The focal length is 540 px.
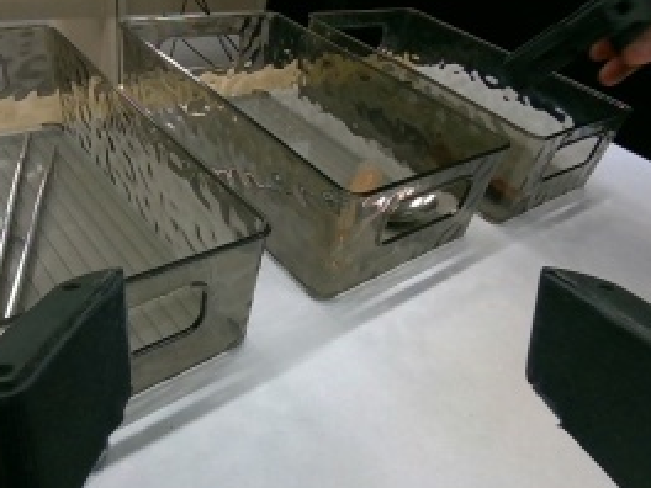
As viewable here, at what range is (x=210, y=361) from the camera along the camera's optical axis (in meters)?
0.27

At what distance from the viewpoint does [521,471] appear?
0.836 ft

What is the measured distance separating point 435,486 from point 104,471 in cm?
14.3

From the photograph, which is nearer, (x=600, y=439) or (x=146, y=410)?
(x=600, y=439)

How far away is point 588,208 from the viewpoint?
0.48 m

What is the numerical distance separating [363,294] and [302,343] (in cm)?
6.0

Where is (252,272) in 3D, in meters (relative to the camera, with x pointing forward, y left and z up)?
(0.242, 0.034, -0.013)

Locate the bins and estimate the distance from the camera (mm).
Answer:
(380, 240), 317 mm

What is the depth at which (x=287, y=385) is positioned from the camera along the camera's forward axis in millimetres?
264

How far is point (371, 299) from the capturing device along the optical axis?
32.7 centimetres

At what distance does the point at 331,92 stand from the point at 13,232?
0.28 metres

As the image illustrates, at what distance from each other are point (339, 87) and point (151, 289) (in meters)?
0.32

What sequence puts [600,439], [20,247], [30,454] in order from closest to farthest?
[30,454] < [600,439] < [20,247]

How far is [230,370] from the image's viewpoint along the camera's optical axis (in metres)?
0.26

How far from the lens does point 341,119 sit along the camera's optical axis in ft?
1.56

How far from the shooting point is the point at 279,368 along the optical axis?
10.70 inches

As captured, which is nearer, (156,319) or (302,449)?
(302,449)

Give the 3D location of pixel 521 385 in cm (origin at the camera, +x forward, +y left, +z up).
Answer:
(29.8, -10.7, -7.8)
